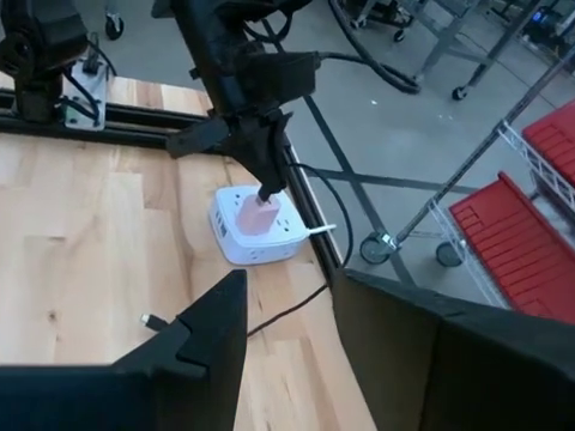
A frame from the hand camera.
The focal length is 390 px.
<question>Please report the distance between the fingertips and the white charging hub at x=253, y=234. [centimetres]</question>
<answer>35.5 cm</answer>
